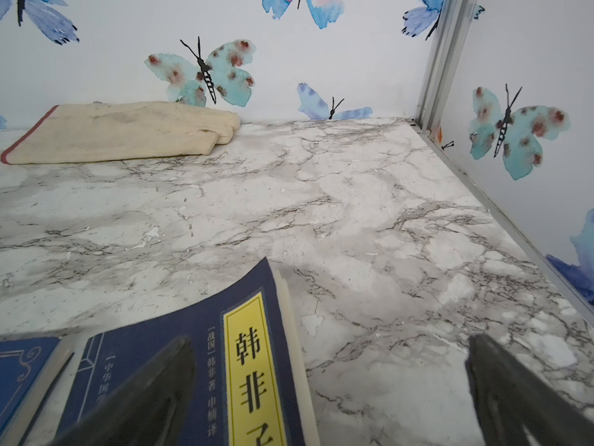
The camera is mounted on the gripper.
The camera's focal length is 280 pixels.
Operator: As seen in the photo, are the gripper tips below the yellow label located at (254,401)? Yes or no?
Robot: No
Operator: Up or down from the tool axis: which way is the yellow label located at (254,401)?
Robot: Down
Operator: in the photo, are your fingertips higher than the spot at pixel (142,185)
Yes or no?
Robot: No
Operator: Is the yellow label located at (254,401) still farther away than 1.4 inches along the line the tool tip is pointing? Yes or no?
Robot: No
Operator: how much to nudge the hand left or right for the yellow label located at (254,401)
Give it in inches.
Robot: 1.4 inches left
